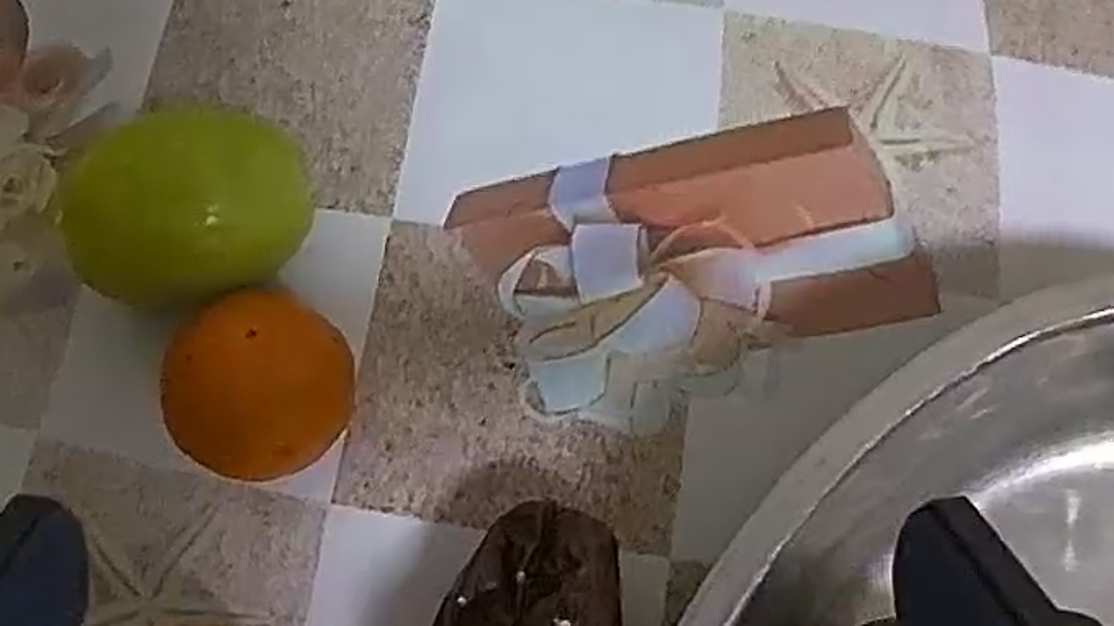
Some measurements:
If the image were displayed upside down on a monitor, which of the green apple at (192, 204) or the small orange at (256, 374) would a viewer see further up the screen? the small orange
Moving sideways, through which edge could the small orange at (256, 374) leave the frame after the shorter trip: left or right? left
